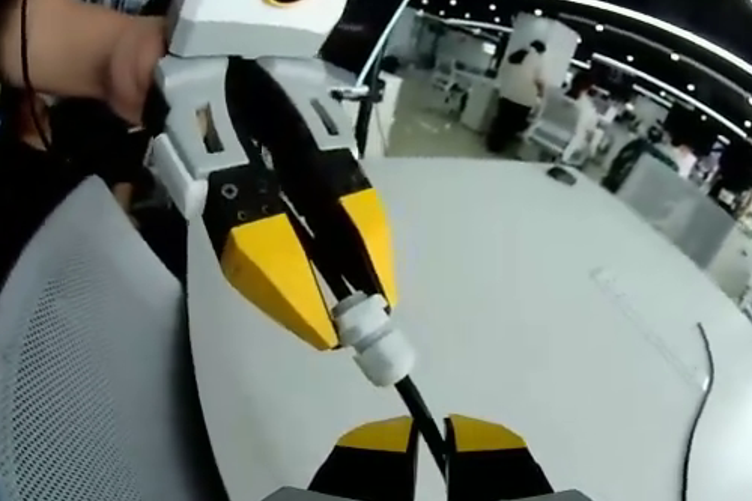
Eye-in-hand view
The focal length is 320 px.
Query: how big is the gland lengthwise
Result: 3.3 cm.
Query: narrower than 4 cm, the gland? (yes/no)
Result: Yes.
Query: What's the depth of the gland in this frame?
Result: 10.2 cm.
